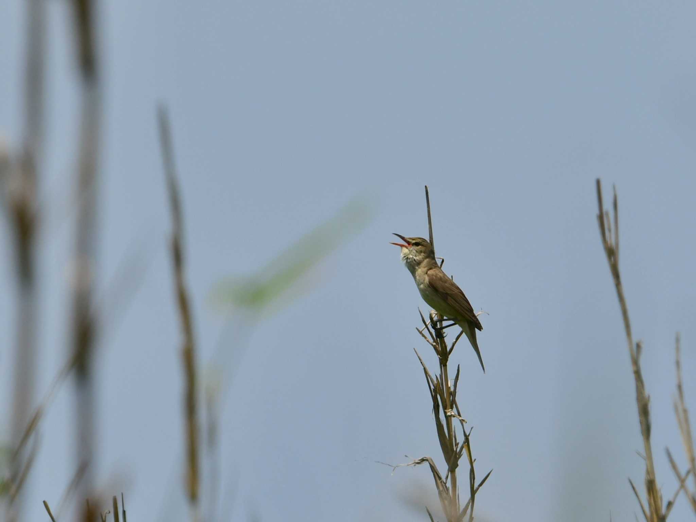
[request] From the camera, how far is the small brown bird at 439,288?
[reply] Roughly 117.3 cm.
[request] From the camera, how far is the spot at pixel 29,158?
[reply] Roughly 48.3 cm.
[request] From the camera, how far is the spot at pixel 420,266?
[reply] Roughly 122.4 cm.
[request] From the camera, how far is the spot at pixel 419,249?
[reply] Roughly 123.4 cm.
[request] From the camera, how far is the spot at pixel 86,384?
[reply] Roughly 48.1 cm.
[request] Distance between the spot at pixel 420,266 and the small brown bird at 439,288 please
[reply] Roughly 5.9 cm.
